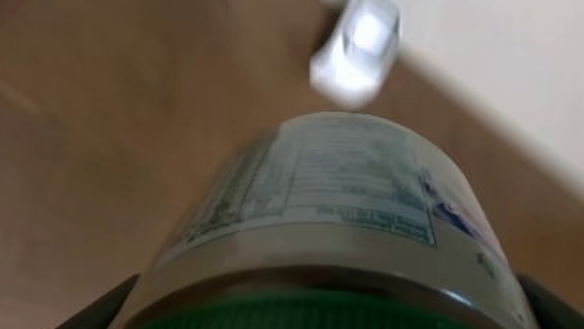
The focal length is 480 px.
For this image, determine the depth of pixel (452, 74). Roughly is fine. ~0.76 metres
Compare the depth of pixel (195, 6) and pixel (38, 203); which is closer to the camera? pixel (38, 203)
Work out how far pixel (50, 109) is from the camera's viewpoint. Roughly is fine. ~0.47 metres
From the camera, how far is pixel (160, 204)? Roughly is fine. ~0.51 metres
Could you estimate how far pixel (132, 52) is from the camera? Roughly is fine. ~0.53 metres
